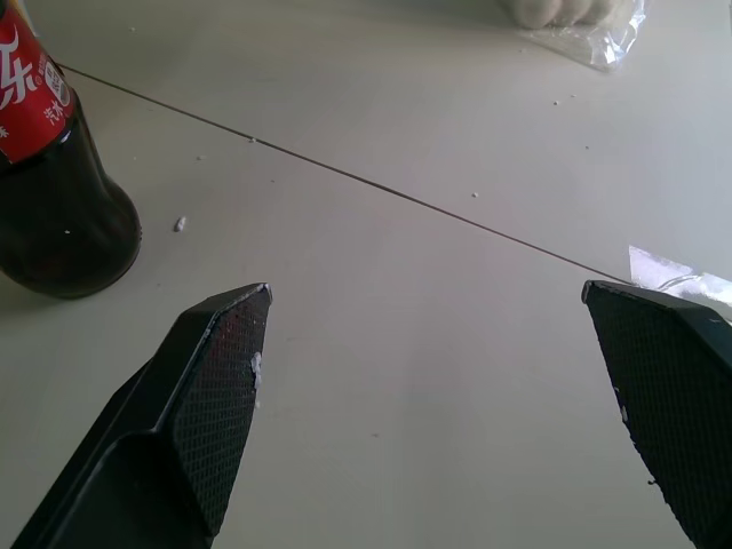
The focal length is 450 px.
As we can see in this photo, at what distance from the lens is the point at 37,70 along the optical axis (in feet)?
0.44

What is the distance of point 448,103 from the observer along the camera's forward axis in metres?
0.30

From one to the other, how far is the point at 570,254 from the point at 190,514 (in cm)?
23.1

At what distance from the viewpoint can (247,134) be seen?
0.841 feet

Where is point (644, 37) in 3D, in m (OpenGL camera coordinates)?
(0.238, 0.198, -0.372)

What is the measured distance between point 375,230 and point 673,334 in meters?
0.17

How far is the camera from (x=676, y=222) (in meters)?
0.27

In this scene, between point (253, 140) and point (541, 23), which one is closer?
point (253, 140)

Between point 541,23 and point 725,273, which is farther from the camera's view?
point 541,23

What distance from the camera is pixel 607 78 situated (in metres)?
0.34

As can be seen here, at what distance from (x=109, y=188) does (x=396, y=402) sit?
0.15 metres

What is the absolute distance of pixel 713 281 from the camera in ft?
0.82

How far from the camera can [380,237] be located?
0.762ft

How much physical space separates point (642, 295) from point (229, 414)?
0.08m

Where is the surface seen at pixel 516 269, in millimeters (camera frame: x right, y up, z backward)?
(81, 2, -233)

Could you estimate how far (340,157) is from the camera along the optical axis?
25.8 centimetres

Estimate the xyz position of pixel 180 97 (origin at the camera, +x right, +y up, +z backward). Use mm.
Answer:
(-107, 104, -265)

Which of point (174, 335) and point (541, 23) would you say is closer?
point (174, 335)

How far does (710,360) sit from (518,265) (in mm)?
174

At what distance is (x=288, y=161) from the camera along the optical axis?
0.25 m

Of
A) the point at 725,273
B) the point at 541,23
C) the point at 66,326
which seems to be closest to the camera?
the point at 66,326

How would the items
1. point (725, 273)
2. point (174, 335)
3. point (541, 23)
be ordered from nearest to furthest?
point (174, 335)
point (725, 273)
point (541, 23)

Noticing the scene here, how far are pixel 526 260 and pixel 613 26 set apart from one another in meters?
0.27
